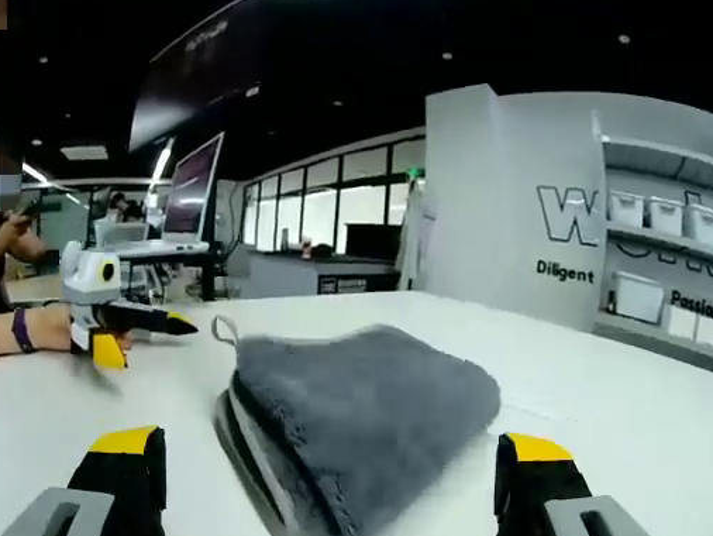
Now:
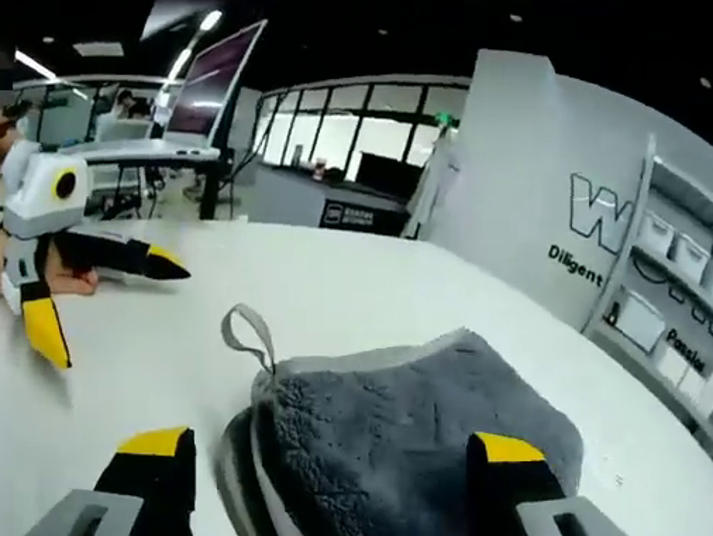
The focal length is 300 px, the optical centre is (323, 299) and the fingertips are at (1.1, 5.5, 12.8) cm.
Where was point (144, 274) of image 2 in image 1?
[165, 331]
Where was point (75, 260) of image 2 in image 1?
[116, 324]
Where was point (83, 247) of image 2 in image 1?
[121, 315]
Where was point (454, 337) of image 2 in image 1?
[371, 328]
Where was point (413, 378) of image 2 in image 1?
[340, 353]
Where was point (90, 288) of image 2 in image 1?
[128, 344]
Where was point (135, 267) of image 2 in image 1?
[159, 327]
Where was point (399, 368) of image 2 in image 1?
[328, 346]
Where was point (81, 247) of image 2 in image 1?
[119, 315]
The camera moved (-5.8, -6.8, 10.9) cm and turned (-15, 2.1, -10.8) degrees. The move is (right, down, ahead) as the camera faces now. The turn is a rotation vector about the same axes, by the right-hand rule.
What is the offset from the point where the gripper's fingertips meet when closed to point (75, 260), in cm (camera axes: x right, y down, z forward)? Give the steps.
Match in image 1: (116, 324)
Lens distortion: too large to triangulate
Depth by eye ≈ 20.3 cm
Right of the camera ≈ -22.9 cm
Down from the camera ≈ -3.6 cm
Offset = (right, down, depth) − fingertips = (-22.9, -3.6, 20.3) − (1.1, 5.5, 12.8) = (-24.0, -9.1, 7.5) cm
Would closing now pinch that exact spot? no
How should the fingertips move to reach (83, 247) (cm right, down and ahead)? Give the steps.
Match in image 1: (121, 315)
Lens distortion: too large to triangulate
Depth by eye ≈ 20.2 cm
Right of the camera ≈ -21.6 cm
Down from the camera ≈ -4.7 cm
Offset = (right, down, depth) − fingertips = (-21.6, -4.7, 20.2) − (1.1, 5.5, 12.8) = (-22.7, -10.2, 7.4) cm
Would closing now pinch that exact spot? no
